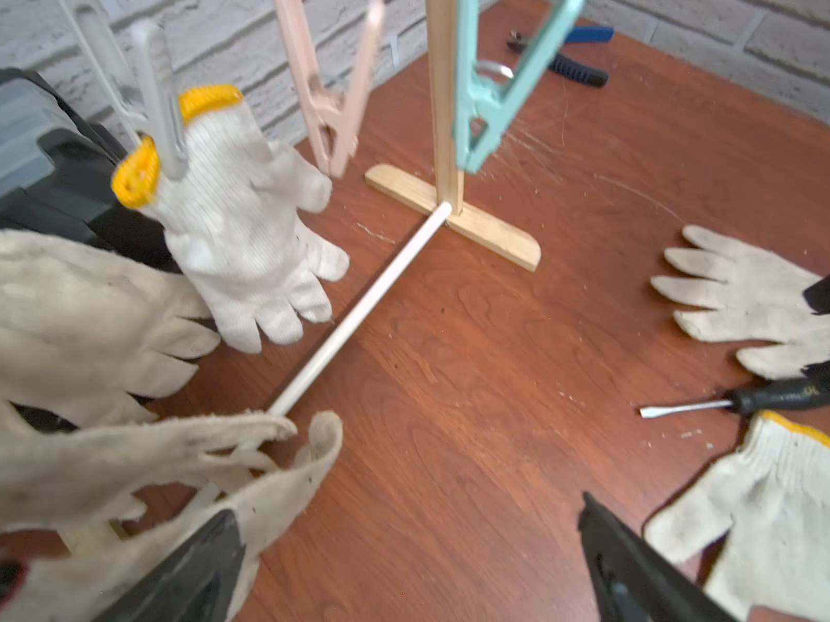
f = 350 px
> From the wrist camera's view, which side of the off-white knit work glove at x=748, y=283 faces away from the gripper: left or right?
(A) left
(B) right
(B) right
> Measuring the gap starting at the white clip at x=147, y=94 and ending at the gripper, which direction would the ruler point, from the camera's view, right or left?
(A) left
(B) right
(B) right
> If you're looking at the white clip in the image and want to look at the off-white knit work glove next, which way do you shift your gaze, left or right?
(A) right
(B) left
(A) right
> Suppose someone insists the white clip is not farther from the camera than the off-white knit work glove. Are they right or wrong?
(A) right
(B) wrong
(A) right
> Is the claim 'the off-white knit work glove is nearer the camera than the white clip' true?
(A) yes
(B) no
(B) no
